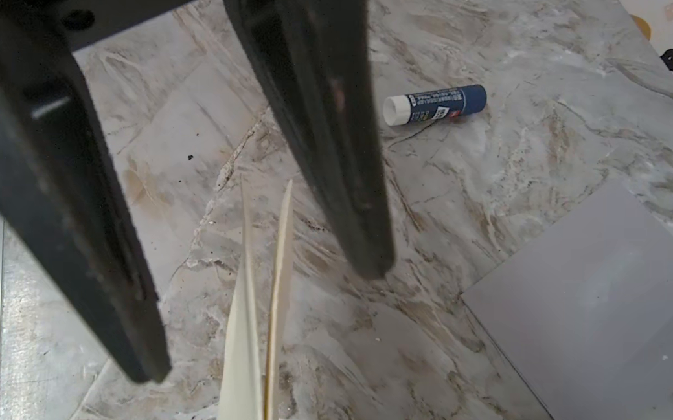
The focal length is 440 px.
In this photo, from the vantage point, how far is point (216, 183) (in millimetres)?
357

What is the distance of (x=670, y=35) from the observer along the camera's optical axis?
0.60 meters

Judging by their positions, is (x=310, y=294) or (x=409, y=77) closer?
(x=310, y=294)

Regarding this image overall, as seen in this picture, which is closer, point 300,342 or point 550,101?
point 300,342

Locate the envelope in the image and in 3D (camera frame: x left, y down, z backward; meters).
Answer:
(606,307), at (-0.219, 0.078, -0.406)

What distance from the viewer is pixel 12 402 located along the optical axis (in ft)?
0.81

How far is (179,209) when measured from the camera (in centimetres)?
33.8

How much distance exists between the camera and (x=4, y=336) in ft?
0.86

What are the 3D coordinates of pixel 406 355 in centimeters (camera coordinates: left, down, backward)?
(-4.9, 10.3, -33.7)

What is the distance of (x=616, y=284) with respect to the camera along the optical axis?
42.0cm

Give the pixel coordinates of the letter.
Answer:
(245,356)

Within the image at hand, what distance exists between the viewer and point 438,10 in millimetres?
533

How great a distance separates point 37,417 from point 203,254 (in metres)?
0.15

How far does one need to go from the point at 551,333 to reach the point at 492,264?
65mm

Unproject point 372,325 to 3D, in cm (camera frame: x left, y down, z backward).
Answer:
(-2.4, 8.3, -34.0)

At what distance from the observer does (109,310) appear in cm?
6.1

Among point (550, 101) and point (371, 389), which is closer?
point (371, 389)

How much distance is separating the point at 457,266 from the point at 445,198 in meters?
0.06

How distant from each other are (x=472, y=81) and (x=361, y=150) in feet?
1.50
